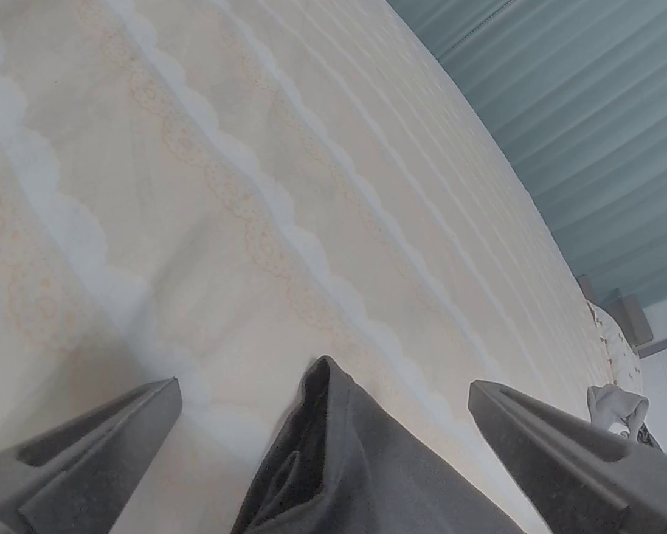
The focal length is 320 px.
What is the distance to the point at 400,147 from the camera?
286mm

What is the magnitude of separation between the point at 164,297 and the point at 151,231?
0.077 ft

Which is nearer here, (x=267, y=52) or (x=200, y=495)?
(x=200, y=495)

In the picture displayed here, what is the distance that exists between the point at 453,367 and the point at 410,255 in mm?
80

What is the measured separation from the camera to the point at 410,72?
49.0cm

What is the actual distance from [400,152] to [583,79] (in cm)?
142.1

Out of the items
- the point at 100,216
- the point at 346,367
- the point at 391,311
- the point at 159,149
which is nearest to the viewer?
the point at 100,216

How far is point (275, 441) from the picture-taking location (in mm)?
101

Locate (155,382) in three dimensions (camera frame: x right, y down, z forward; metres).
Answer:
(-0.049, 0.033, 0.079)

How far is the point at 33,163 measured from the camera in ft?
0.237

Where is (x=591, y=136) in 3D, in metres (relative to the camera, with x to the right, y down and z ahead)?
(1.172, -0.554, 1.104)

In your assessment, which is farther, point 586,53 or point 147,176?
point 586,53

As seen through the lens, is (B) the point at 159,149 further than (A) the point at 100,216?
Yes

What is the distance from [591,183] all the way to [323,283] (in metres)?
1.672

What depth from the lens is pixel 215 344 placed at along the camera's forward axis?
10.0 centimetres

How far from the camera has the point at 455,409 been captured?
18.2 cm

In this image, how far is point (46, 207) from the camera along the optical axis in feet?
0.240

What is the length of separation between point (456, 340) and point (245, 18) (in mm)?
286

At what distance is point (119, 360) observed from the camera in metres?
0.077

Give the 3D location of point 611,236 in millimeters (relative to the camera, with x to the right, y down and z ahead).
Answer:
(1422, -118, 1297)

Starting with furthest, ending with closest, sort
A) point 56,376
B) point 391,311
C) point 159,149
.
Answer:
point 391,311
point 159,149
point 56,376

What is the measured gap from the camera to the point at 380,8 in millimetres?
707

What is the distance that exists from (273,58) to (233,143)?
105 millimetres
